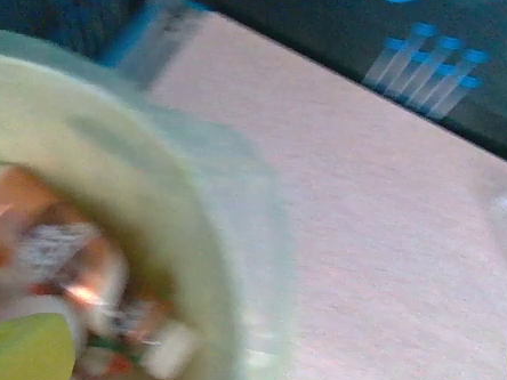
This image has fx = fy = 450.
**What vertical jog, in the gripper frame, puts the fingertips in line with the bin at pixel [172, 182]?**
down 1.2 in

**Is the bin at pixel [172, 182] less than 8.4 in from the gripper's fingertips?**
yes

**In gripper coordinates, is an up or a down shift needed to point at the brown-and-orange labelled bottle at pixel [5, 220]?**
down

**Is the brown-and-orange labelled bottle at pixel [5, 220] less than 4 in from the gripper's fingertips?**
no

